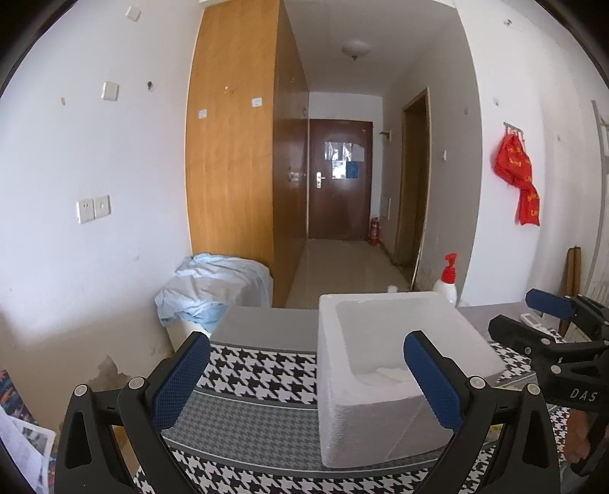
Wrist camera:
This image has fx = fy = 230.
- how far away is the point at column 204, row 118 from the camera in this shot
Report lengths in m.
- Approximately 1.157 meters.
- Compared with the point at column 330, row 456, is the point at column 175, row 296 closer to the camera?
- No.
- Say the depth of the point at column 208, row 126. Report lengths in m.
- Approximately 1.176 meters.
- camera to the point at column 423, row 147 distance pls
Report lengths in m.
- Approximately 2.143 meters.
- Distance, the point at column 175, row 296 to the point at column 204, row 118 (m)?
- Approximately 1.085 meters.
